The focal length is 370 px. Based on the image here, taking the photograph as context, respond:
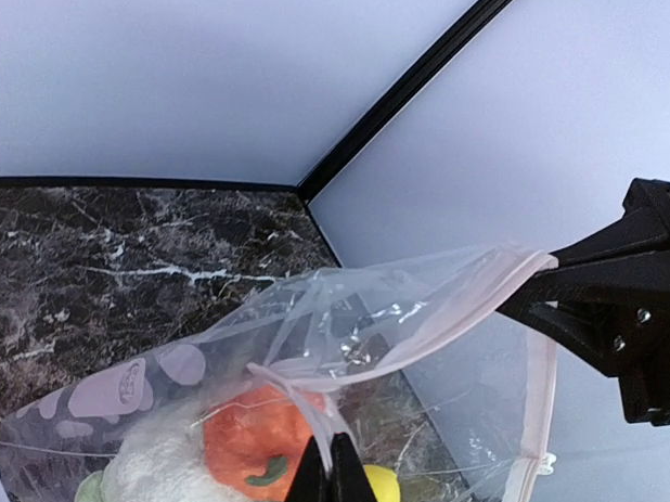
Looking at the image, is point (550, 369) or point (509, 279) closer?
point (509, 279)

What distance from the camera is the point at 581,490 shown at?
0.46m

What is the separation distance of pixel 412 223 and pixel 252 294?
1.036 ft

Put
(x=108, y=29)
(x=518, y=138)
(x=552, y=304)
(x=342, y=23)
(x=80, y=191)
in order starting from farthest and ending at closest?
(x=518, y=138)
(x=342, y=23)
(x=80, y=191)
(x=108, y=29)
(x=552, y=304)

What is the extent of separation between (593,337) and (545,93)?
50.8 centimetres

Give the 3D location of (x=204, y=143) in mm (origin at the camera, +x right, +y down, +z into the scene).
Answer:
(-188, -156, 501)

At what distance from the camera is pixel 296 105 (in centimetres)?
53.9

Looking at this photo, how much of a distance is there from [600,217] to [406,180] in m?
0.34

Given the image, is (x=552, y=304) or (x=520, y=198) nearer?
(x=552, y=304)

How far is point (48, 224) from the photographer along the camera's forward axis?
1.071 feet

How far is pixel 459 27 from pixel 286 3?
0.33 metres

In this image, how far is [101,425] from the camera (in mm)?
281

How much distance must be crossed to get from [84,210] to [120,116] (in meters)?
0.12

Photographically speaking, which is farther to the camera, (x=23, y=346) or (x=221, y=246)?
(x=221, y=246)

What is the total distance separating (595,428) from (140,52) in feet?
2.68

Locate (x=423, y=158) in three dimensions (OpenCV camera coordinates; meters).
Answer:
(0.155, -0.161, 0.626)

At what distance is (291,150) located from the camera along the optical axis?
63.0cm

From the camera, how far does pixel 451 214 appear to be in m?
0.60

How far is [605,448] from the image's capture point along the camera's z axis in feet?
1.45

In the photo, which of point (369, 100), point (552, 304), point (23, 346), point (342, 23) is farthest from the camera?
point (369, 100)

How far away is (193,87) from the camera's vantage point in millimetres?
405

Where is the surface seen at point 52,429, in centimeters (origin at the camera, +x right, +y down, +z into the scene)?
(-25.7, 16.5, 24.4)

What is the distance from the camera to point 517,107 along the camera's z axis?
52.2cm
